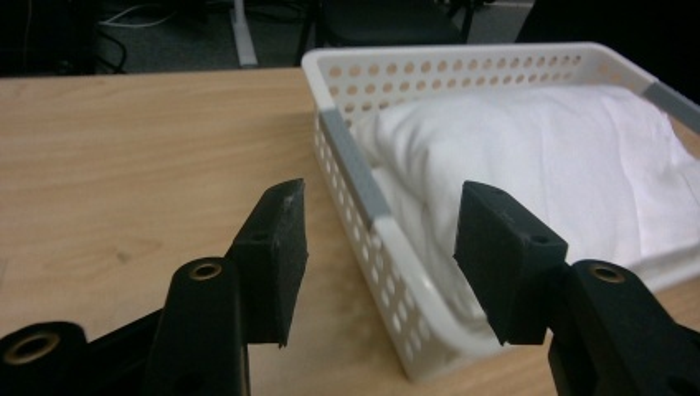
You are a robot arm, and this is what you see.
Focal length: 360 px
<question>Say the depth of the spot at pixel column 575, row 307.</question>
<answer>6.5 cm</answer>
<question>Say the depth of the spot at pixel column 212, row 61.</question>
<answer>146.7 cm</answer>
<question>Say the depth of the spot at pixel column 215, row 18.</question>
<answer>170.2 cm</answer>
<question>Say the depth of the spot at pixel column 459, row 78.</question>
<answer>30.1 cm</answer>
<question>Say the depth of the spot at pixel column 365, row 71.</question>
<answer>26.4 cm</answer>
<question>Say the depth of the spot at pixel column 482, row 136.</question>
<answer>22.0 cm</answer>
